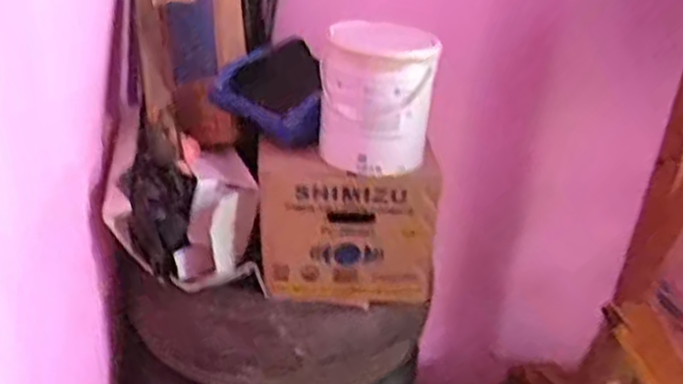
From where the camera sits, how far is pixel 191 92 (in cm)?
147.3

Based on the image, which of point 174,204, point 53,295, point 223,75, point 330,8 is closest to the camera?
point 53,295

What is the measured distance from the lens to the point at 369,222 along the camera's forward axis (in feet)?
4.163

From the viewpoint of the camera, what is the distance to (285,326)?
1219 mm

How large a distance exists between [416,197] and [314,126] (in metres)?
0.239

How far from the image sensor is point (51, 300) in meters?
1.104

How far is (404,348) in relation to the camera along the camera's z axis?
141.5 centimetres

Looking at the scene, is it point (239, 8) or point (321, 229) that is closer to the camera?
point (321, 229)

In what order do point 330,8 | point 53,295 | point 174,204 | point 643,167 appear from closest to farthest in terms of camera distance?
point 53,295, point 174,204, point 643,167, point 330,8

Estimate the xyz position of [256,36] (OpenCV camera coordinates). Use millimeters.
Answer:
(-190, -349, 1694)

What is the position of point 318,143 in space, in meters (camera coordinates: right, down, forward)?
(-0.040, -0.086, 1.346)

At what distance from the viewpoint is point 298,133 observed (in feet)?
4.502

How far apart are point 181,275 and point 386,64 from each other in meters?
0.485

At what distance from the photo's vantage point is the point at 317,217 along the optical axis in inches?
50.29

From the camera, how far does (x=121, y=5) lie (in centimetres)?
144.6

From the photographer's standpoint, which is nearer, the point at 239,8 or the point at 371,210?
the point at 371,210

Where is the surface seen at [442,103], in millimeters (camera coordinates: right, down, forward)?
(298, -260, 2227)

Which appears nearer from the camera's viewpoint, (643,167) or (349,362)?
(349,362)

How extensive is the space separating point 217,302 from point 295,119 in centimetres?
36.2

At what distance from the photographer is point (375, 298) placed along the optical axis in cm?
130.9

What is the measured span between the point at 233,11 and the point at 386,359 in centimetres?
74.7

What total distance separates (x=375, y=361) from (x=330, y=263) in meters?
0.216

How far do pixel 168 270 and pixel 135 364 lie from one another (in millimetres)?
395
